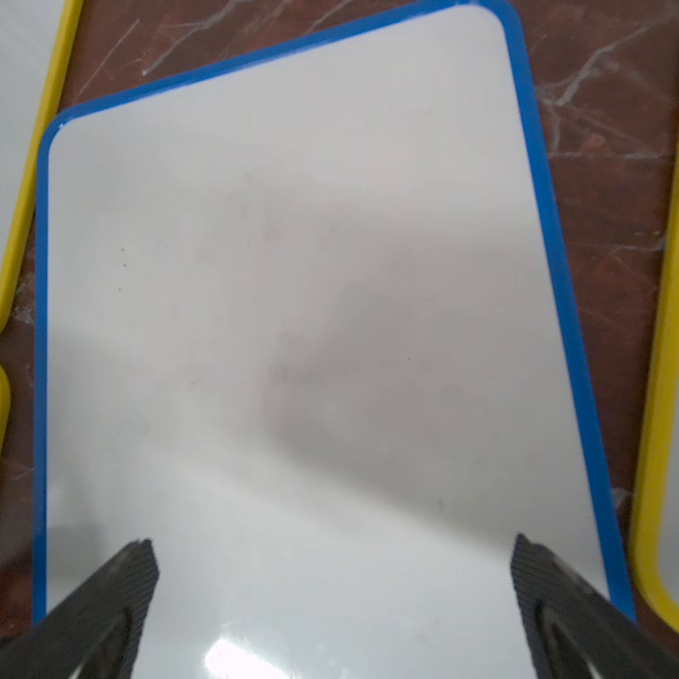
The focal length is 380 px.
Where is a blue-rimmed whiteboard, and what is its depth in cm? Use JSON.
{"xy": [315, 406], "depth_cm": 14.2}
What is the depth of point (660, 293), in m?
0.12
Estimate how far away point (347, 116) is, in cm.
15.4
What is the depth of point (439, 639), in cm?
12.3
